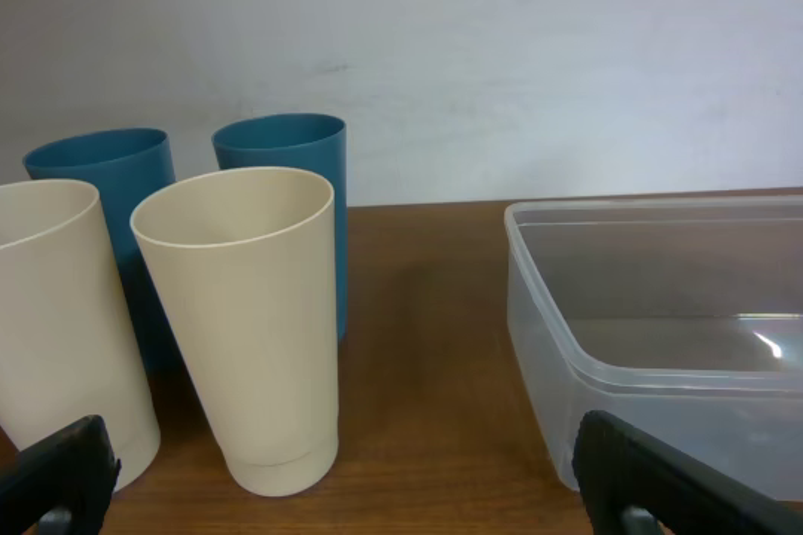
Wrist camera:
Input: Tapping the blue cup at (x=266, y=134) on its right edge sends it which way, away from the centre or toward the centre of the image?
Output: away from the centre
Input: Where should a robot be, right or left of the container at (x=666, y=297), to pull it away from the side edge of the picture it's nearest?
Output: left
